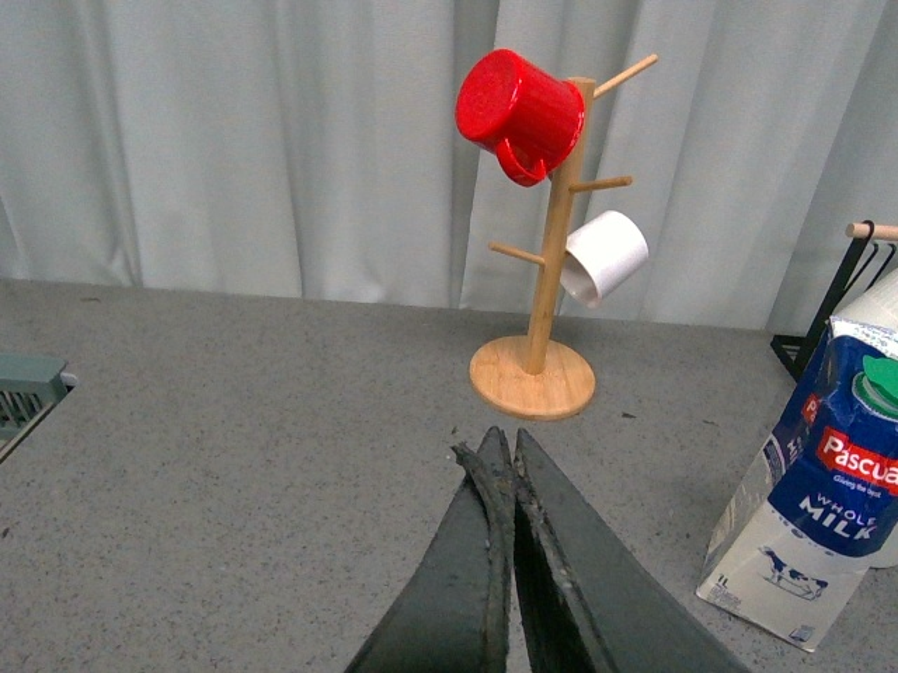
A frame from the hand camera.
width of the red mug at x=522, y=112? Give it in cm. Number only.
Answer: 9.3
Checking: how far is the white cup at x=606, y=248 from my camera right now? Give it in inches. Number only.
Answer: 19.8
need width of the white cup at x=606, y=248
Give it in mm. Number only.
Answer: 60
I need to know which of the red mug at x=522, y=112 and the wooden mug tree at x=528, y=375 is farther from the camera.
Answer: wooden mug tree
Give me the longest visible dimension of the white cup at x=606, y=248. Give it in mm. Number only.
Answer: 91
